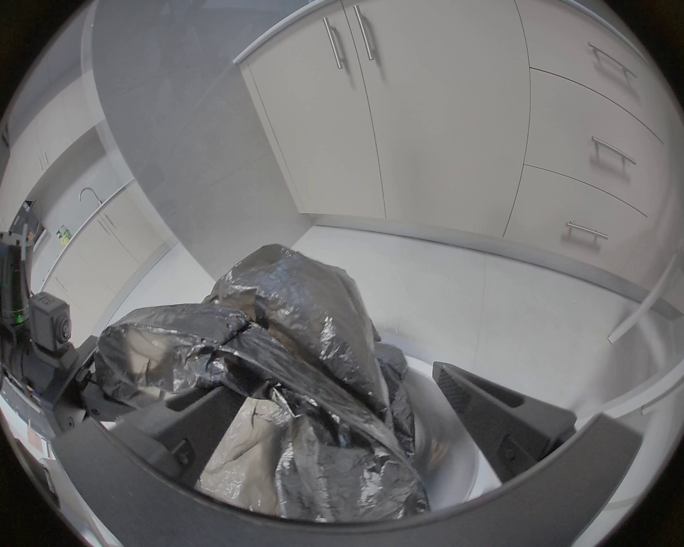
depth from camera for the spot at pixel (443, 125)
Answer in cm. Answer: Depth: 32.2 centimetres.
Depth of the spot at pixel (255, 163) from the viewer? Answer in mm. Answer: It's about 573 millimetres away.
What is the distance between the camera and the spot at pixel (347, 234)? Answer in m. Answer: It's about 0.808 metres away.
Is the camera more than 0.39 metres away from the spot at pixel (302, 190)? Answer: yes
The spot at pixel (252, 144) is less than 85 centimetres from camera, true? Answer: yes
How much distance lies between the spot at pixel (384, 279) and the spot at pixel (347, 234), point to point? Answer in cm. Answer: Around 31.7 centimetres, point to point.
